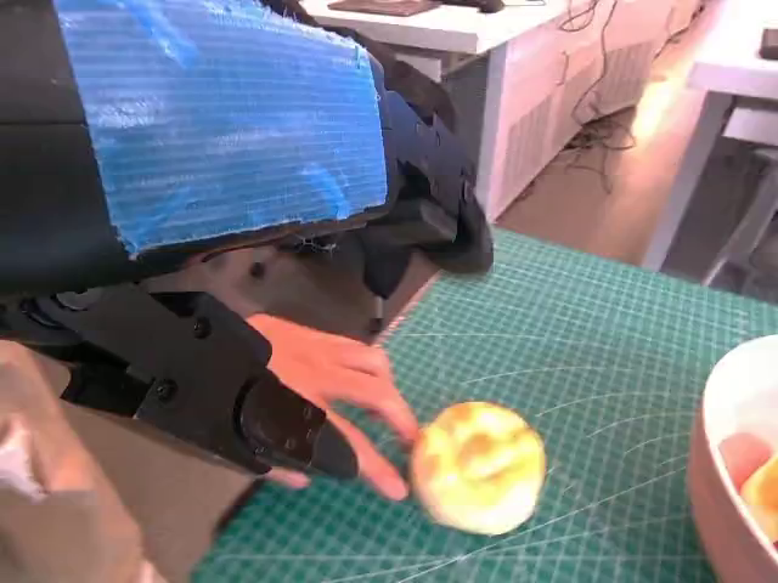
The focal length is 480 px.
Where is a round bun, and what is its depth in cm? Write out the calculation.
Location: (477, 458)
Edge pixels: (415, 447), (540, 486)
Apparent size = sqrt((540 - 415)**2 + (486 - 447)**2) = 131 px
Actual size ~ 7.4 cm
Distance = focal length * actual size / apparent size = 480 * 7.4 / 131 = 27.1 cm
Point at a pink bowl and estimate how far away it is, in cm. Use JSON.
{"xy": [742, 389], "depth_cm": 26.9}
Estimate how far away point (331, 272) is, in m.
1.614
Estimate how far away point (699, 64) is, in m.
0.942
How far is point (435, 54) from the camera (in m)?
1.280
